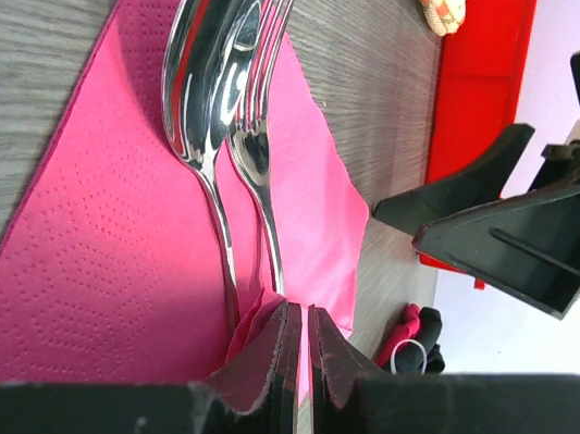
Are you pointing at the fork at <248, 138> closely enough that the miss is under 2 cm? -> no
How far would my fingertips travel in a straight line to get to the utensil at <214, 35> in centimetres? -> 8.9 cm
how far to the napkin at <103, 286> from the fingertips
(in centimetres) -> 7.2 cm
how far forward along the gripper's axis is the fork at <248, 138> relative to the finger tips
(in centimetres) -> 2.8 cm
